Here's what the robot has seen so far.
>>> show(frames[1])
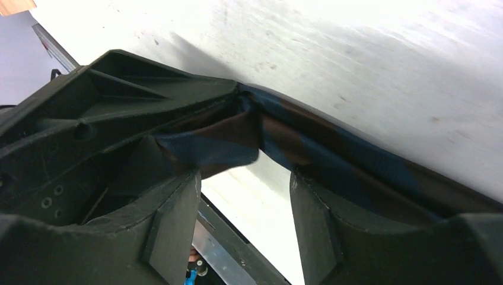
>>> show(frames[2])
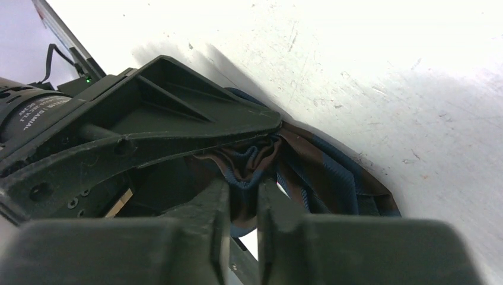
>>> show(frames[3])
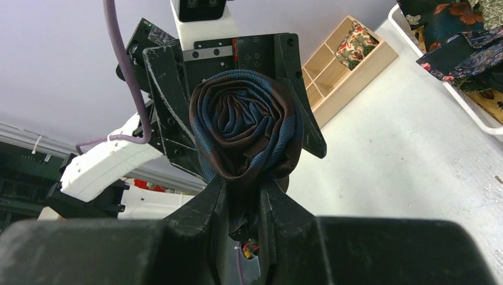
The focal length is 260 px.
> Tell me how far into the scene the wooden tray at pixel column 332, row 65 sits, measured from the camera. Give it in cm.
about 58.1 centimeters
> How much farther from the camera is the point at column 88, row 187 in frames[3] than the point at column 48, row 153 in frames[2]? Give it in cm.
30.7 centimeters
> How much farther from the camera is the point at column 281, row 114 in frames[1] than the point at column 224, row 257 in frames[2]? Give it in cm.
5.6 centimeters
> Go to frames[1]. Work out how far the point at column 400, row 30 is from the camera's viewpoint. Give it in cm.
about 7.9 centimeters
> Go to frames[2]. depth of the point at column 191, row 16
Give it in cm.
about 16.7 centimeters
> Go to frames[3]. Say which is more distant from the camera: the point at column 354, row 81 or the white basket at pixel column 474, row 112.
the point at column 354, row 81
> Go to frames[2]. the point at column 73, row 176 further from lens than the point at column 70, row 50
no
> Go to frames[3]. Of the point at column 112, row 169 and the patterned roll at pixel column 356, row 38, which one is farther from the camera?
the patterned roll at pixel column 356, row 38
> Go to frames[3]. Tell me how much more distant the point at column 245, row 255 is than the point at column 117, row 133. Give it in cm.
about 26.3 centimeters
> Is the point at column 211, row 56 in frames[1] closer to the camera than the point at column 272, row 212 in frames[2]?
no
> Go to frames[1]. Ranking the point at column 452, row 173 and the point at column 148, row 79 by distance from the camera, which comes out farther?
the point at column 148, row 79
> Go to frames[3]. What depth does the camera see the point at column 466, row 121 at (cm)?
about 37.0 centimeters
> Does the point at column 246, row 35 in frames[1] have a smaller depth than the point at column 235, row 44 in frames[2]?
yes
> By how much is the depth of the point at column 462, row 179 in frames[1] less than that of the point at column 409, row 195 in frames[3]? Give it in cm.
30.7 centimeters
